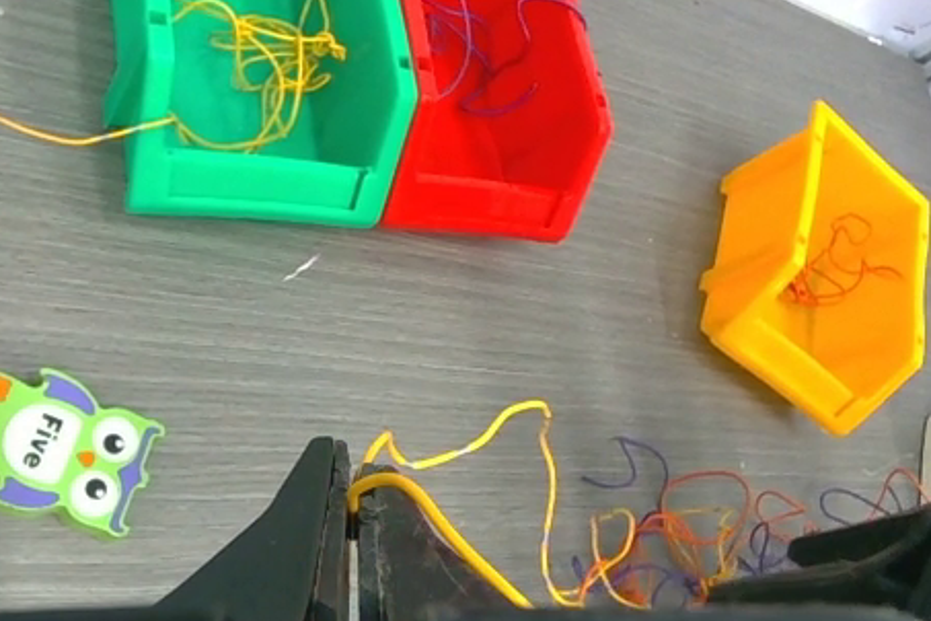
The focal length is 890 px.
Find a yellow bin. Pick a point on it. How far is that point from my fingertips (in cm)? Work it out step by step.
Where the fingertips would meet: at (353, 476), depth ≈ 14.9 cm
Yellow bin: at (853, 332), depth ≈ 59.1 cm
Ahead = object depth - fingertip depth = 59.1 - 14.9 = 44.2 cm
Right of the fingertips ≈ 32.5 cm
Down from the fingertips ≈ -4.1 cm
Distance = √(ahead² + right² + down²) = √(44.2² + 32.5² + (-4.1)²) = 55.0 cm
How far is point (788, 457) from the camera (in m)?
0.58
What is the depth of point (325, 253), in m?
0.44
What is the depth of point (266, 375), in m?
0.41
